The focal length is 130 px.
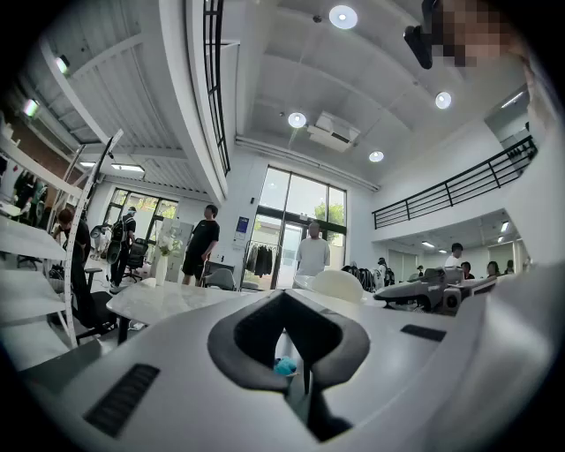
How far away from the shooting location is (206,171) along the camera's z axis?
219.5cm

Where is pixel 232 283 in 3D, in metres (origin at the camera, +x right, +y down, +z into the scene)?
(-0.747, 0.881, 1.864)

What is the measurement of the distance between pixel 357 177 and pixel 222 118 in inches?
202.63

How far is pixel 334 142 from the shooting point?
12.985ft

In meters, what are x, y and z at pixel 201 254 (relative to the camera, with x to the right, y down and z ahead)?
(-1.365, 0.494, 2.051)

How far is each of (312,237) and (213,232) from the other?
1707 millimetres

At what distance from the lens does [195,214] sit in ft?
11.64

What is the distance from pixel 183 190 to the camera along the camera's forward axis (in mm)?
3533

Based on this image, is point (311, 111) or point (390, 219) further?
point (390, 219)

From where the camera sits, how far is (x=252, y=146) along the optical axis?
420.5 centimetres

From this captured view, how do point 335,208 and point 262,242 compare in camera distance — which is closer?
point 262,242

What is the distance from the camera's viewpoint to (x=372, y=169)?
16.952 feet

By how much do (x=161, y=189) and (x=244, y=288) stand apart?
4.11 m

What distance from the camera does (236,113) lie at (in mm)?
3172

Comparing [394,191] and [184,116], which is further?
[394,191]

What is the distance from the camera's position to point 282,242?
4280 millimetres

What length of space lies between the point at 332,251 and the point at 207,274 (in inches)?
163.18

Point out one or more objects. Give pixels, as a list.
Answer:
- plate (305, 282)
